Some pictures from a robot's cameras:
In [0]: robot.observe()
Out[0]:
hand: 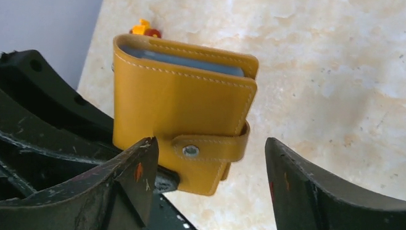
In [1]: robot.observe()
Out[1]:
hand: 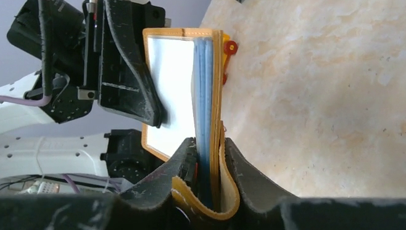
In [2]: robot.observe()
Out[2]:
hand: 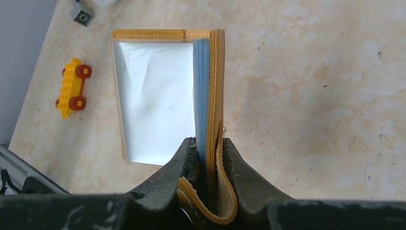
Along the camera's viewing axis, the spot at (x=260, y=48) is 334 mm out.
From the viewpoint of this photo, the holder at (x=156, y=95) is 182 mm away.
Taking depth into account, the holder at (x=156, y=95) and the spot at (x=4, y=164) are 659 mm apart.
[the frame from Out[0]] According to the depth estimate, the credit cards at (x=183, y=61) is 129 mm from the camera.
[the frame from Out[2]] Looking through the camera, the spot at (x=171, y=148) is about 192 mm away.
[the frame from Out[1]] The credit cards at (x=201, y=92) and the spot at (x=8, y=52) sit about 717 mm from each other.
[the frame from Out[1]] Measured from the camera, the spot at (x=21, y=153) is 429 mm away.
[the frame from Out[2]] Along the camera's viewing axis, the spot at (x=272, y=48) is 325 mm out.
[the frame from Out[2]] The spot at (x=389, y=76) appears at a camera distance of 249 mm.
